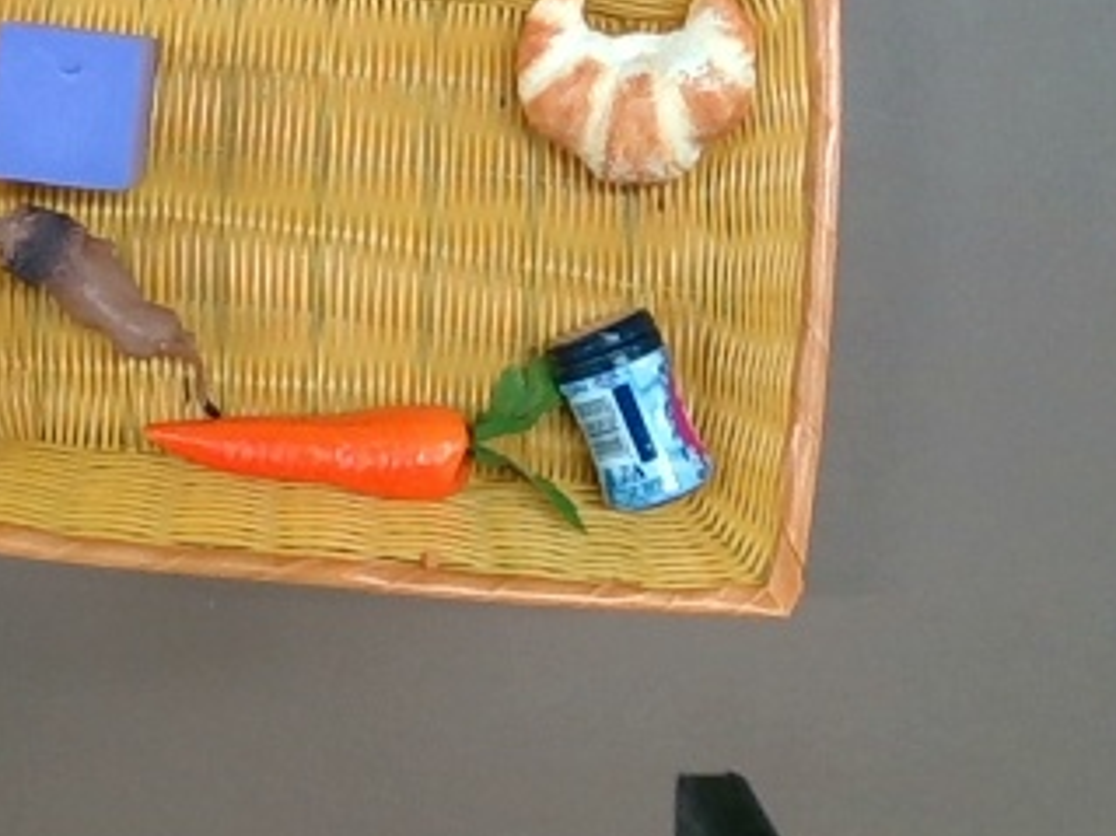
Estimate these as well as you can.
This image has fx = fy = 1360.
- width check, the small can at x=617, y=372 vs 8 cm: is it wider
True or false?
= false
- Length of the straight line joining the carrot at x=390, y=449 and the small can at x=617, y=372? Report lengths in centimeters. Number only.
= 10.3
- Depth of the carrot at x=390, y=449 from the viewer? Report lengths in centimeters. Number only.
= 58.7
